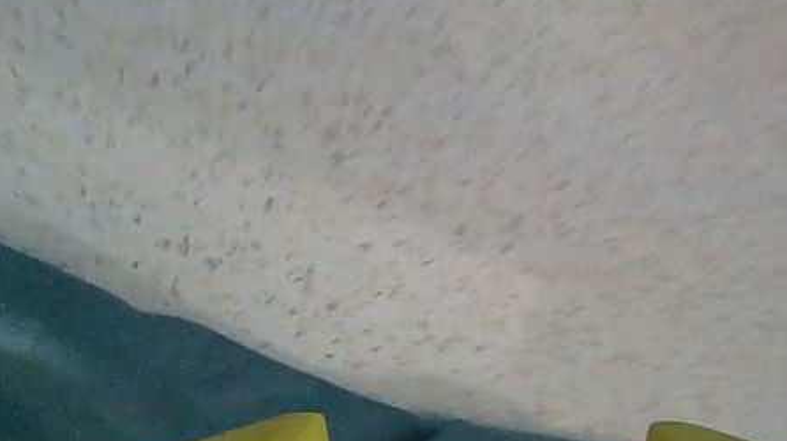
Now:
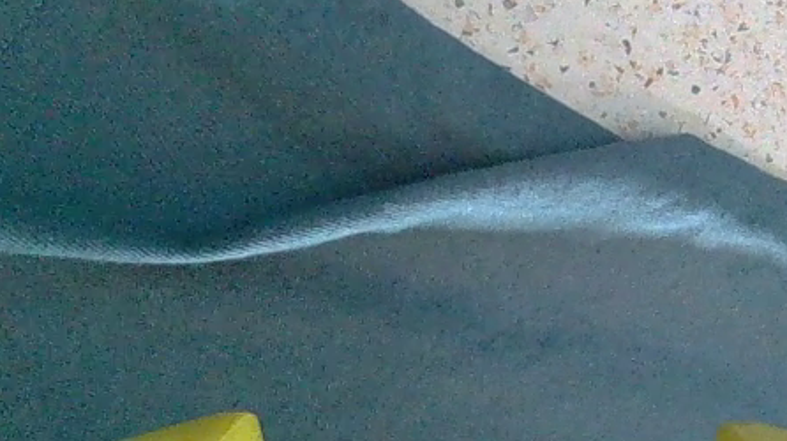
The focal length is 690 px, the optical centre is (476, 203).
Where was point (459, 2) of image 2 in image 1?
[292, 312]
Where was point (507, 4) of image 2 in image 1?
[329, 308]
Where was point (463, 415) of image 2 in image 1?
out of view
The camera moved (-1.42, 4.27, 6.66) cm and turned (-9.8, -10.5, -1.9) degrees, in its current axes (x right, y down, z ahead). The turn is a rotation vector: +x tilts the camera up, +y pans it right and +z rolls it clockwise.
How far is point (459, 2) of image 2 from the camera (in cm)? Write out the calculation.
Match in image 1: (292, 312)
Lens distortion: small
Without the rotation = (292, 312) rotated by (9.8, 10.5, 1.9) degrees = (423, 187)
Parallax in y = 187 - 2 = 185 px
Pixels from centre = 187 - 203 = -16 px
Depth = (focal length * move down - pixels from centre * move ahead) / parallax = (690 * 4.27 - (-16) * 6.66) / 185 = (2946.3 - (-106.56)) / 185 = 3052.86 / 185 = 16.5 cm
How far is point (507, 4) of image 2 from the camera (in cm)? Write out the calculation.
Match in image 1: (329, 308)
Lens distortion: small
Without the rotation = (329, 308) rotated by (9.8, 10.5, 1.9) degrees = (457, 185)
Parallax in y = 185 - 4 = 181 px
Pixels from centre = 185 - 203 = -18 px
Depth = (focal length * move down - pixels from centre * move ahead) / parallax = (690 * 4.27 - (-18) * 6.66) / 181 = (2946.3 - (-119.88)) / 181 = 3066.18 / 181 = 16.9 cm
